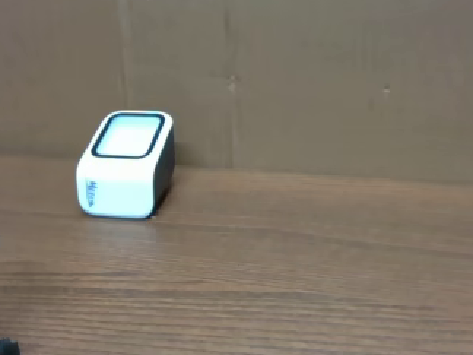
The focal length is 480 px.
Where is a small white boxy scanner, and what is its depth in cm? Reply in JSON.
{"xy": [127, 159], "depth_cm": 52.0}
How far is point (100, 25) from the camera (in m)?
0.62
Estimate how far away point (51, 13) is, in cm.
62.6
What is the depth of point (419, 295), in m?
0.40
